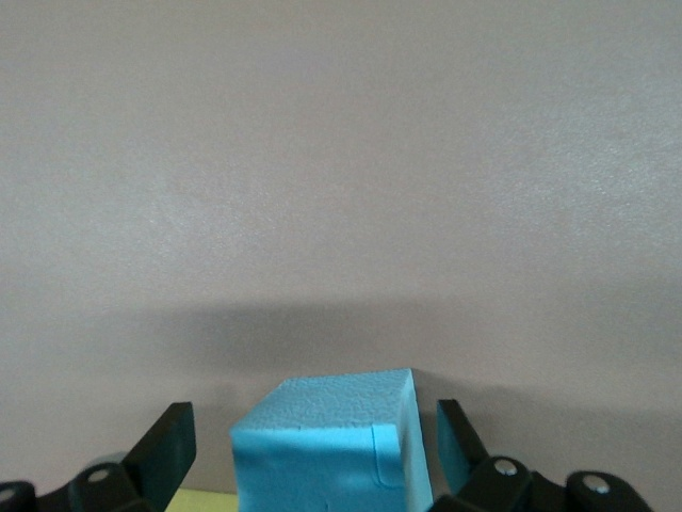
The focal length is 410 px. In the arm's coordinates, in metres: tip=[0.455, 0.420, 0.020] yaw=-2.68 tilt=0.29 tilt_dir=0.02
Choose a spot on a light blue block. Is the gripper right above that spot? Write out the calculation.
Light blue block: at (325, 448)
Spot straight below the gripper: (316, 407)
Error right in the picture ≈ 0.015 m
Error up in the picture ≈ 0.001 m
Picture right, in the arm's axes = (cos(yaw), sin(yaw)) = (cos(-2.68), sin(-2.68)) = (-0.895, -0.445)
Picture up, in the arm's axes = (-sin(yaw), cos(yaw)) = (0.445, -0.895)
Move = error right · picture right + error up · picture up = 0.015 · (-0.895, -0.445) + 0.001 · (0.445, -0.895) = (-0.013, -0.008) m
Target = tip + move = (0.455, 0.420) + (-0.013, -0.008) = (0.442, 0.412) m
Length of the move = √((-0.013)² + (-0.008)²) = 0.015 m
Lined up (within 0.02 m)? 0.015 < 0.02, so yes
